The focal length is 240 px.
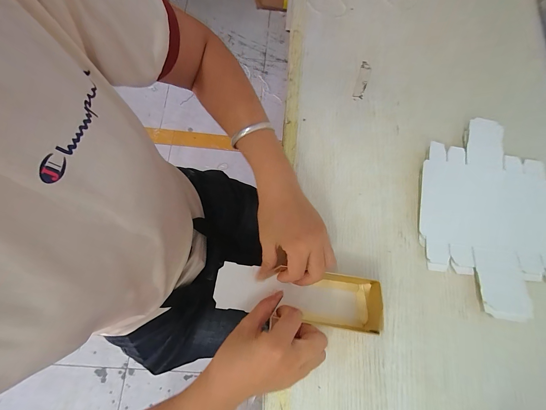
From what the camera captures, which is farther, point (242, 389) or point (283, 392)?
point (283, 392)

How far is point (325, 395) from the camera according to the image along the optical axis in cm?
26.4

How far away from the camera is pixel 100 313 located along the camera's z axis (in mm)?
237

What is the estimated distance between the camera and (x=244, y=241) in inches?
18.98

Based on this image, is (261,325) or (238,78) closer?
(261,325)

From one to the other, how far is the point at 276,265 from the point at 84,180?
193mm

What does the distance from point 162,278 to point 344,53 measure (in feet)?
1.401

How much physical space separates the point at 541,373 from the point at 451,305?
0.399 ft

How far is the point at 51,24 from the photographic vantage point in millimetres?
160

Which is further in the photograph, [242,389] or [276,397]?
[276,397]

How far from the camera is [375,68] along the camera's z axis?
0.378 m

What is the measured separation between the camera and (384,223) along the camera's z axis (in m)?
0.316

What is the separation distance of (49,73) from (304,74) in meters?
0.310

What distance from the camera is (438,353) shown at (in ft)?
0.923

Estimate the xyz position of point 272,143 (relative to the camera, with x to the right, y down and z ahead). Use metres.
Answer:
(-0.001, -0.072, 0.280)

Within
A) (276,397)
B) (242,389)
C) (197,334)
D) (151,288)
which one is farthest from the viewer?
(197,334)

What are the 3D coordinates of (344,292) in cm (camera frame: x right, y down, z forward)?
(8.5, 10.5, 28.8)

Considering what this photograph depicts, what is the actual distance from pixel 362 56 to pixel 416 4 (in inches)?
6.65

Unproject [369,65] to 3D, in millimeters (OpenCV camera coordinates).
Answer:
(152, -218, 376)

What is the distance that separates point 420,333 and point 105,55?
16.86 inches

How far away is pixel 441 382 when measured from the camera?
0.273 m

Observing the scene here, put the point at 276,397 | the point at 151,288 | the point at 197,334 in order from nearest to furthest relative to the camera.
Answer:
the point at 276,397 < the point at 151,288 < the point at 197,334

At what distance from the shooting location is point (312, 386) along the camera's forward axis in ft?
0.871
